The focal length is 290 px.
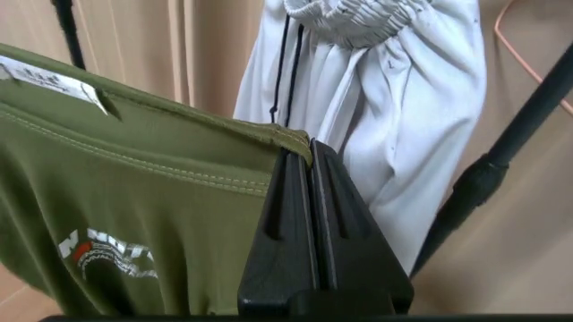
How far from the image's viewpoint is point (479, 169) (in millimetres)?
284

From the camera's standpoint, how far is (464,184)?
0.297 meters
